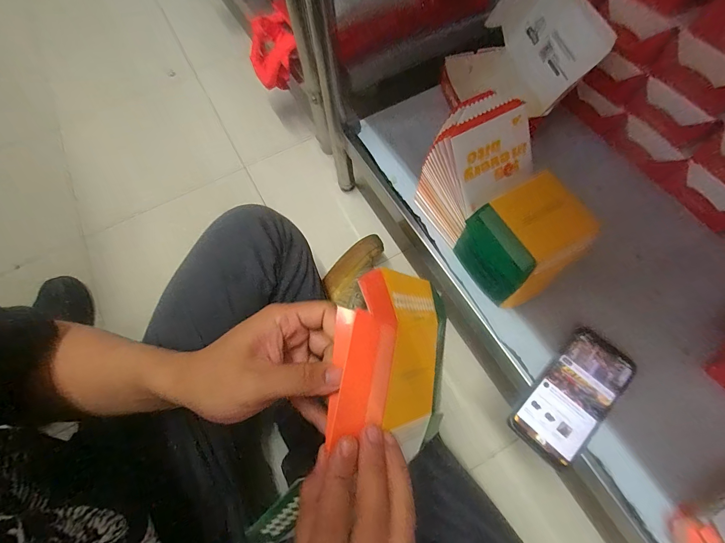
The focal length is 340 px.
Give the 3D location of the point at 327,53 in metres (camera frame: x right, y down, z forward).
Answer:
(-0.055, -0.349, 0.545)

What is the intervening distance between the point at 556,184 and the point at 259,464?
0.521 metres

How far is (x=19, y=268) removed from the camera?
0.745 meters

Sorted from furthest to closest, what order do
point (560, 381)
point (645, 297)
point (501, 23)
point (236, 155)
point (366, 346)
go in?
point (236, 155), point (501, 23), point (645, 297), point (560, 381), point (366, 346)

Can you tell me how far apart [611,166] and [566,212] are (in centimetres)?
30.5

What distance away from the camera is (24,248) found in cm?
75.1

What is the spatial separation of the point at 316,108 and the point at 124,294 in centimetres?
67.5

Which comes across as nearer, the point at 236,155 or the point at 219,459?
the point at 219,459

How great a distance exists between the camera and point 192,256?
1.531ft

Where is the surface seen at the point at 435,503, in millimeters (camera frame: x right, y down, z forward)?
(82, 258, 379)

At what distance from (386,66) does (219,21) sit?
763 millimetres

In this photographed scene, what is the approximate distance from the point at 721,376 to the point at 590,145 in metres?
0.391

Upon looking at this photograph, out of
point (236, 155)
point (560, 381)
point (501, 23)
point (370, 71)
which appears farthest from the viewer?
point (236, 155)

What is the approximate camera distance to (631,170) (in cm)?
57.3

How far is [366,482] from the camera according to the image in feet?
0.745

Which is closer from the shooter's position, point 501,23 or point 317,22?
point 317,22

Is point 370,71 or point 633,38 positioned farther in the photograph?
point 370,71

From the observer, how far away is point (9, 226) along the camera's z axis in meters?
0.741

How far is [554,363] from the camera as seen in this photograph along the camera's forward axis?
1.447 feet

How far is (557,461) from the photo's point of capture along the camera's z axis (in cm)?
39.7

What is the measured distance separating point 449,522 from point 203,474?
31.4 centimetres

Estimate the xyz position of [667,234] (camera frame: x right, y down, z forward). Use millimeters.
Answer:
(526, -63, 587)

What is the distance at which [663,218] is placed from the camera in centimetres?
58.3
